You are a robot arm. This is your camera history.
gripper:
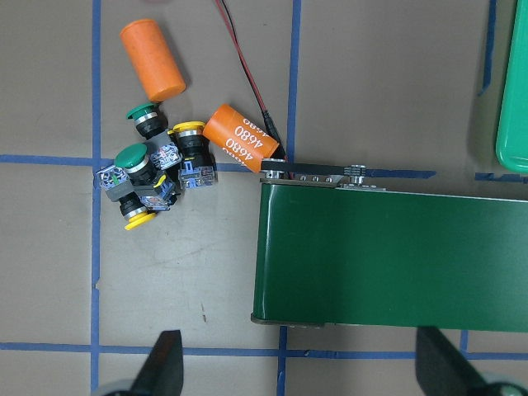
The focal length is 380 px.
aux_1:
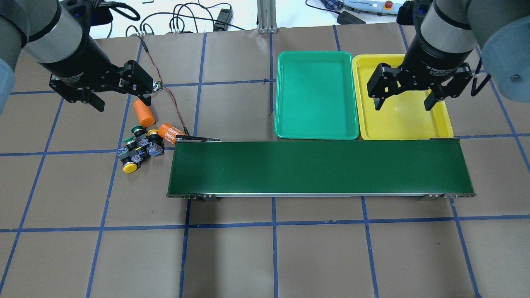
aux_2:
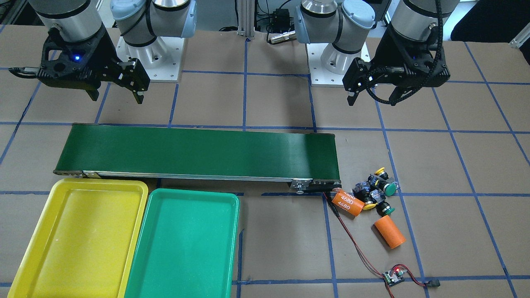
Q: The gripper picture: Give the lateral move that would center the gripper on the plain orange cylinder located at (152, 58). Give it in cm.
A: 14.1 centimetres left
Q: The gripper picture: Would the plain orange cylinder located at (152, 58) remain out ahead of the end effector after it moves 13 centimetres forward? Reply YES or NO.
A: YES
